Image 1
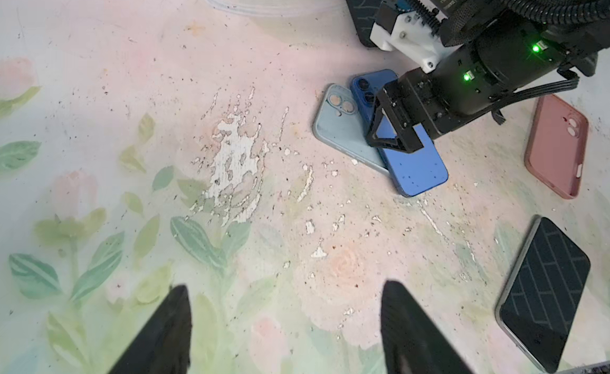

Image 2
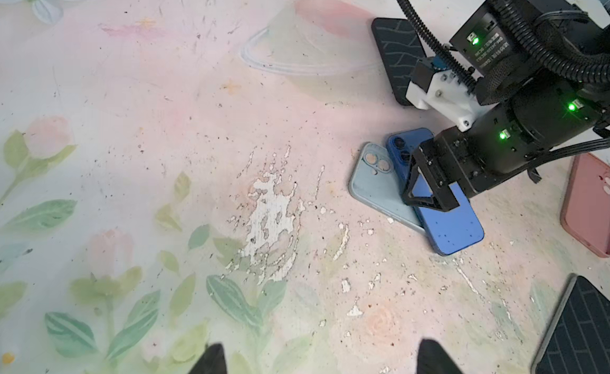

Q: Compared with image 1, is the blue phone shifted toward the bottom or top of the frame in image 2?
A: bottom
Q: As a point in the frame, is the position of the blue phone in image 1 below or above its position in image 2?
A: above
